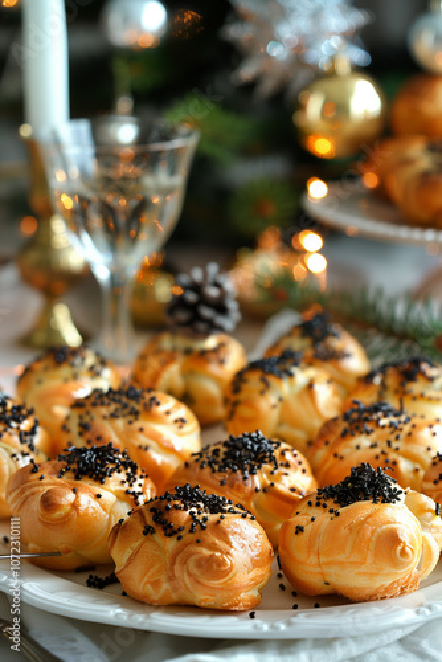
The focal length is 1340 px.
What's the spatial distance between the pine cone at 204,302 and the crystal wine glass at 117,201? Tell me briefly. Just about 8.4 cm.
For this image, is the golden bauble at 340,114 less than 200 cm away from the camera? Yes
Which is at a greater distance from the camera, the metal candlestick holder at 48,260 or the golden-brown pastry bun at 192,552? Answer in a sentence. The metal candlestick holder is the more distant one.
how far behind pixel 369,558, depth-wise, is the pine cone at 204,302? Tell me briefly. Around 21.0 cm deeper.
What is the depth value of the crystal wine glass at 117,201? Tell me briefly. 83.3 cm from the camera.
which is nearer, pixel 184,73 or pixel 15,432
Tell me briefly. Should be pixel 15,432.
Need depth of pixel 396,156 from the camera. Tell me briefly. Roughly 95.3 cm.
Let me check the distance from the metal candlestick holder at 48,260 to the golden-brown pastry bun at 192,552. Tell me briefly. Around 37.3 cm, point to point.
